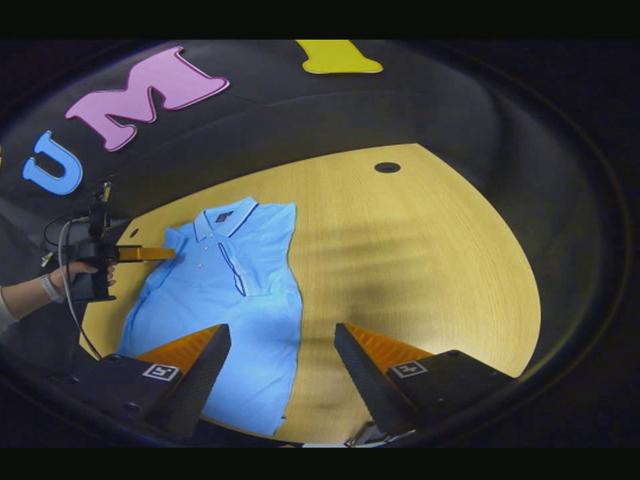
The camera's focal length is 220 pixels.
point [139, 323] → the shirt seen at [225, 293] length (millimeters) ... 270
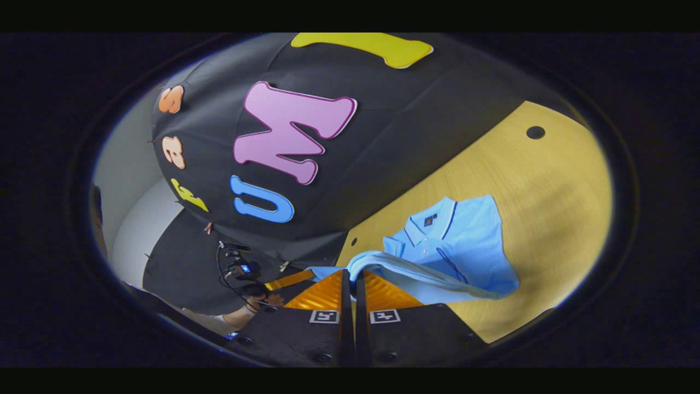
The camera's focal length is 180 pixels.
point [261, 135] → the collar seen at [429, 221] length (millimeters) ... 563
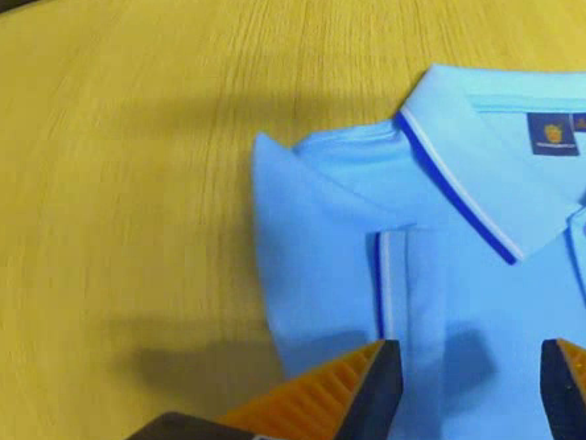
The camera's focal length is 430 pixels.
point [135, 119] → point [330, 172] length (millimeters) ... 131
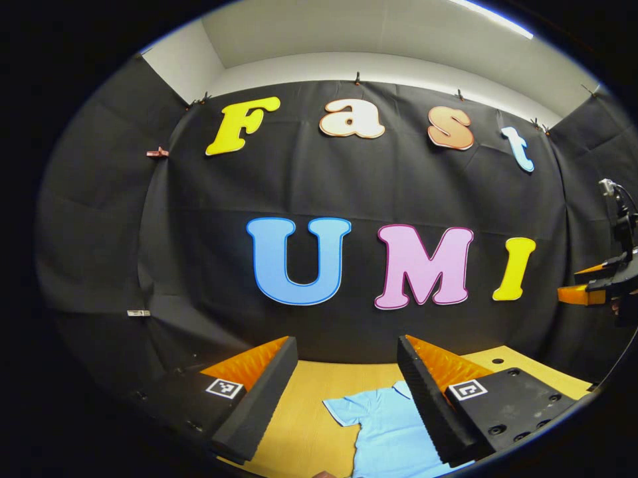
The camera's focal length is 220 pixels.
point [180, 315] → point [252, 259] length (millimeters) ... 423
